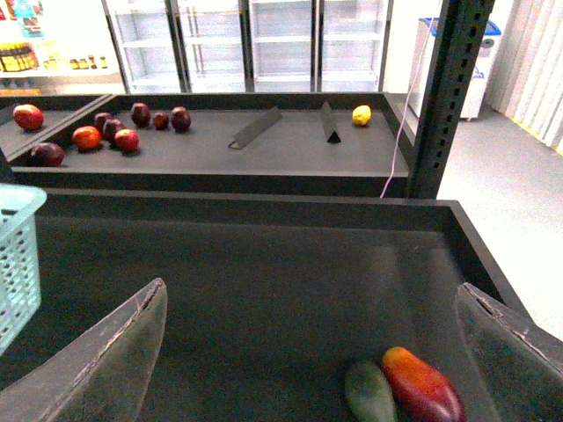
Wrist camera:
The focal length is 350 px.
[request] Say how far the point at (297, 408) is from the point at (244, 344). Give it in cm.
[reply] 13.0 centimetres
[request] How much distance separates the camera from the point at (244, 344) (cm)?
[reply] 55.2 centimetres
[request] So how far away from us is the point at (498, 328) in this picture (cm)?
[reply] 8.2 centimetres
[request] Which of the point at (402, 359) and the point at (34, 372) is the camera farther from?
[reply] The point at (402, 359)
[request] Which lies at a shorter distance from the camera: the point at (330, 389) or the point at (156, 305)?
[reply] The point at (156, 305)
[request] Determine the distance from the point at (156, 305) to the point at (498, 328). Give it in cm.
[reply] 8.4 centimetres
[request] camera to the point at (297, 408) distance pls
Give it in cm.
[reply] 46.4 centimetres
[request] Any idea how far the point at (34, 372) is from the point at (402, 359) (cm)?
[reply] 48.8 centimetres
